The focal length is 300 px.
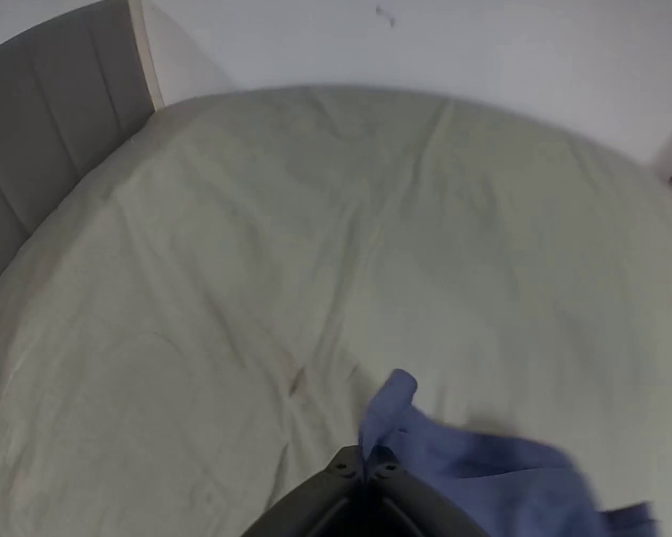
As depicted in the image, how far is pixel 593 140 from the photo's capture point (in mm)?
555

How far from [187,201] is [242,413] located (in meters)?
0.255

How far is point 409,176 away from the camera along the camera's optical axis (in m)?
0.338

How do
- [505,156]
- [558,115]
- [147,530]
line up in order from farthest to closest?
[558,115], [505,156], [147,530]

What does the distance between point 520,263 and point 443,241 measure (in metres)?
0.078

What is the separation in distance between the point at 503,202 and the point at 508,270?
11.4 cm

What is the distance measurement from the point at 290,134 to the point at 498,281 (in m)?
0.351

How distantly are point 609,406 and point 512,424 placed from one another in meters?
0.099

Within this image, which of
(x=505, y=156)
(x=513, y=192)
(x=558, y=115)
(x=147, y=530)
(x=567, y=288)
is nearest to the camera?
(x=147, y=530)

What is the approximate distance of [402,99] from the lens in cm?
55.1

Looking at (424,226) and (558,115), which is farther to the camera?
(558,115)

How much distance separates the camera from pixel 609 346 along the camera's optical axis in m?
0.187

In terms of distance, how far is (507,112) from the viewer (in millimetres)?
569

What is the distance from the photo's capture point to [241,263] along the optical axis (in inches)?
9.98

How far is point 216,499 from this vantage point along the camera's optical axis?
134 mm

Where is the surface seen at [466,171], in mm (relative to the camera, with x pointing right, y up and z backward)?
(161, 129, -354)

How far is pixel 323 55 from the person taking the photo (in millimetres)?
602

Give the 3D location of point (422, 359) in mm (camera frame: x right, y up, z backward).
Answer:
(58, -61, -190)

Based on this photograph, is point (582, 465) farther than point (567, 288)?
No

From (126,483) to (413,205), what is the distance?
0.342m

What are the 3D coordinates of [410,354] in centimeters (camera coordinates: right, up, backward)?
(5.0, -5.8, -19.4)

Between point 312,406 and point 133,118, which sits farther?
point 133,118

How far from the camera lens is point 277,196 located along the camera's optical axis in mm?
316
